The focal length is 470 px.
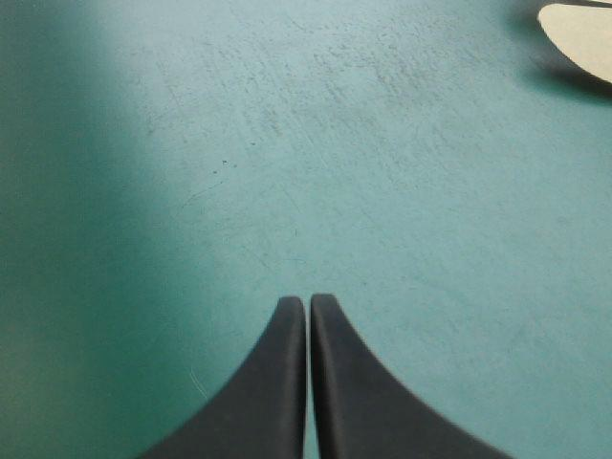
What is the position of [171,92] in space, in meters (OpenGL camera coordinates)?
(-0.122, 0.106, -0.443)

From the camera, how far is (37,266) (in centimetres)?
32.2

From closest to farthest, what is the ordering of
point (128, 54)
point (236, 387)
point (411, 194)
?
point (236, 387), point (411, 194), point (128, 54)

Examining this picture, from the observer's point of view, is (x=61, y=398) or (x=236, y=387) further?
(x=61, y=398)

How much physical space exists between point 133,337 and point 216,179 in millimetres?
133

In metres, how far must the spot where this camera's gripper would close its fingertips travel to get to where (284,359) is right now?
0.034

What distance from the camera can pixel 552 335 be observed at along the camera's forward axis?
0.271 meters

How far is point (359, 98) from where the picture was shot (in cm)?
42.2

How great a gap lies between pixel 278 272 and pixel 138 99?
0.770 feet

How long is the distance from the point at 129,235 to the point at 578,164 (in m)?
0.331

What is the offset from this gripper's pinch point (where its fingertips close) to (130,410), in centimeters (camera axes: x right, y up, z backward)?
(-9.4, -7.9, -13.7)

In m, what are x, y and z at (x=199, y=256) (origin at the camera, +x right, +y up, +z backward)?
(-0.069, -0.034, -0.319)

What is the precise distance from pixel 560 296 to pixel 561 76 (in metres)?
0.231

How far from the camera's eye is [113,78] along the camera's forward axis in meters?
0.462

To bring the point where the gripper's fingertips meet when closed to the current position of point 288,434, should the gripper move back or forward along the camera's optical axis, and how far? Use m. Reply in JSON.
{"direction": "back", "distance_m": 0.056}

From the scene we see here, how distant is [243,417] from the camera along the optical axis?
68mm

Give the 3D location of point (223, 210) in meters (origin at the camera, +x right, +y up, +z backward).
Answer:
(-0.058, -0.004, -0.345)

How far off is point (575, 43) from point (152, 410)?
1.454 ft

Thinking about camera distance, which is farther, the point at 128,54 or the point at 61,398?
the point at 128,54

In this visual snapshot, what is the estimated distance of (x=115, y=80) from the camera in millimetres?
459

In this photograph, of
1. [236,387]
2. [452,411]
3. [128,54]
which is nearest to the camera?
[236,387]

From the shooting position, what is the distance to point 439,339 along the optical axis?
0.272 metres

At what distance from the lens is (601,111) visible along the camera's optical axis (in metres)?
0.390

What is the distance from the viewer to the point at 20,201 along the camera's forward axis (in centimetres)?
36.2

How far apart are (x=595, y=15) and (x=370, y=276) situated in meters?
0.332

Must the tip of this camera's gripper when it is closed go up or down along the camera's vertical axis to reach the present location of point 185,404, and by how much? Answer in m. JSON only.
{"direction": "down", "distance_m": 0.076}

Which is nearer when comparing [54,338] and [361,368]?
[361,368]
